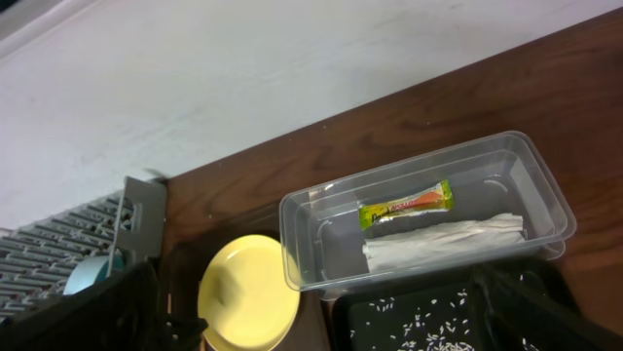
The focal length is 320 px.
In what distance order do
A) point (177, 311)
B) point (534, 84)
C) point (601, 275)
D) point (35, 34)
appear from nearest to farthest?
point (601, 275) → point (35, 34) → point (534, 84) → point (177, 311)

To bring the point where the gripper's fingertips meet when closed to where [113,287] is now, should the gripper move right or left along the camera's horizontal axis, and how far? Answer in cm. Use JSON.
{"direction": "left", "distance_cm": 4.9}

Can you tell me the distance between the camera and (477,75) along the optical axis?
52.7 centimetres

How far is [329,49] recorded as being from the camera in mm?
479

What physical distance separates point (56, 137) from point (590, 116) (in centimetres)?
85.2

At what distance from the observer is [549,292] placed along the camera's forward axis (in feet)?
1.200

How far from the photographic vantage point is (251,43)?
45.4 cm

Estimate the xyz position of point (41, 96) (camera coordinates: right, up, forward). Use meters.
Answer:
(-0.416, 0.121, 0.487)

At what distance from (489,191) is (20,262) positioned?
3.226ft

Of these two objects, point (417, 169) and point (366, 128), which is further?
point (366, 128)

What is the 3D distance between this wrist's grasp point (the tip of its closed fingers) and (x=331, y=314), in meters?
0.398

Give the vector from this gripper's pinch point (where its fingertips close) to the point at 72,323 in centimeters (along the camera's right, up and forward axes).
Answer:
(-5.0, 0.3, -2.9)

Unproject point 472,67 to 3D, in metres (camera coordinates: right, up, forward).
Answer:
(0.281, 0.182, 0.537)

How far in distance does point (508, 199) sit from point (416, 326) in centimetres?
20.8

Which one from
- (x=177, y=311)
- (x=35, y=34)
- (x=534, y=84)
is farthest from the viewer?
(x=177, y=311)

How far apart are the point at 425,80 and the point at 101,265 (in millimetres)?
642

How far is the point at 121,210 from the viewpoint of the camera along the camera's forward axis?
582 mm

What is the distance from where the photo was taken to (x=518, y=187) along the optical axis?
0.409m

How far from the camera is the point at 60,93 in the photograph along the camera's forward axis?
19.12 inches

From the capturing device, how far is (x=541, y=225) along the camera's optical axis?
36.5cm

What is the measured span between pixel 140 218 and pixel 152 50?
0.330 metres

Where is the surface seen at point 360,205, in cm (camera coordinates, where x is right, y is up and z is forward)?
(8.1, -4.8, 49.2)

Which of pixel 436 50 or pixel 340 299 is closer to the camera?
pixel 340 299

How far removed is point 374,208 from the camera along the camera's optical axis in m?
0.466

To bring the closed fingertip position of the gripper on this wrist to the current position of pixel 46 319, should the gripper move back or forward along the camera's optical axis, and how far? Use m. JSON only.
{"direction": "back", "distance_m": 0.031}

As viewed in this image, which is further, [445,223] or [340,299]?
[340,299]

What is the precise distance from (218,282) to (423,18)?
0.534 m
